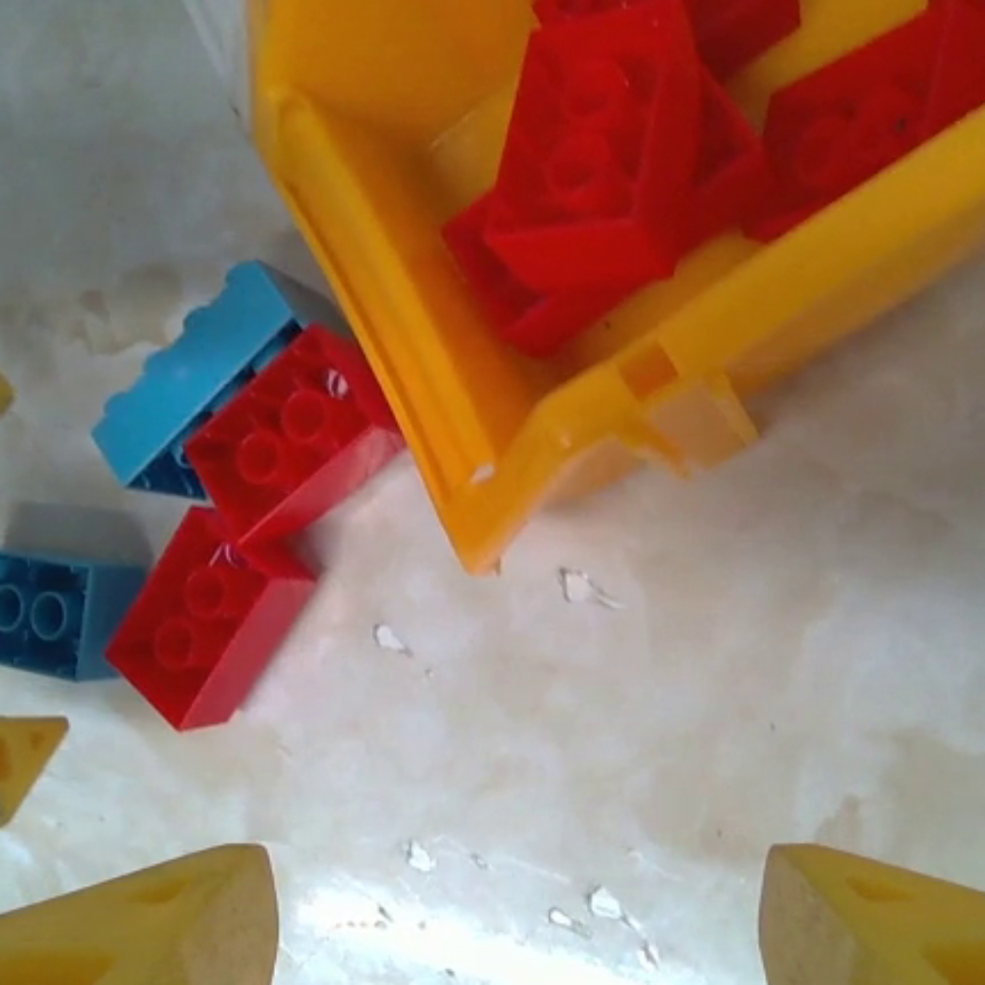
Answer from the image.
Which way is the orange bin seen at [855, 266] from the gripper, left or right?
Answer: right
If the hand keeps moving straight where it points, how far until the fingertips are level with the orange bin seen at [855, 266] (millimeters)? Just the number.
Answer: 56
